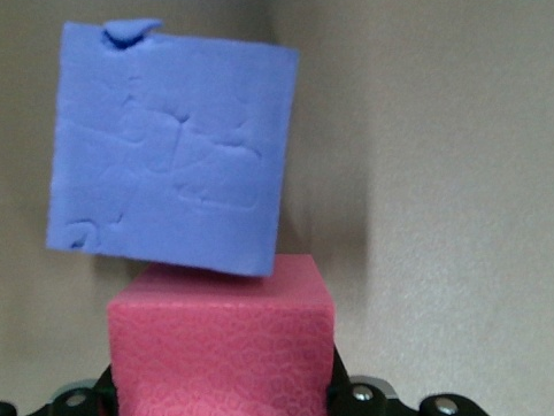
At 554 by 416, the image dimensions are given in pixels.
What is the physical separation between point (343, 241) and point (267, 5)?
0.309 feet

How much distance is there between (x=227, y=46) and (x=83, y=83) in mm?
38

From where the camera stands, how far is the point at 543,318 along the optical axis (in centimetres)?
17.1

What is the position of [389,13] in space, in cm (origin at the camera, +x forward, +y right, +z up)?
(16.0, 4.1, 7.1)

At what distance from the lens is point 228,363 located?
113 millimetres

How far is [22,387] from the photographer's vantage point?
19.1 centimetres

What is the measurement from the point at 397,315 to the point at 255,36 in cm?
12.0

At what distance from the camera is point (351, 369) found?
17.9 cm

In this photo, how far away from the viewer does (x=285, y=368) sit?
114 mm

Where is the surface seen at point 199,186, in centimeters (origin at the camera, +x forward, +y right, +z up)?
(11.3, -2.0, 0.5)

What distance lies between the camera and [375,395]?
115mm

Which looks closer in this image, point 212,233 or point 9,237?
point 212,233

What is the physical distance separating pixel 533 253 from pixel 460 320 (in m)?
0.04

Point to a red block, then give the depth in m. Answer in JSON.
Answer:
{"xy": [221, 363], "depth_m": 0.113}

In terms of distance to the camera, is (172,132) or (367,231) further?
(367,231)

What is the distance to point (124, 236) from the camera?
115 millimetres

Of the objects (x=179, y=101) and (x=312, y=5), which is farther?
(x=312, y=5)

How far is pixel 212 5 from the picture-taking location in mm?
164
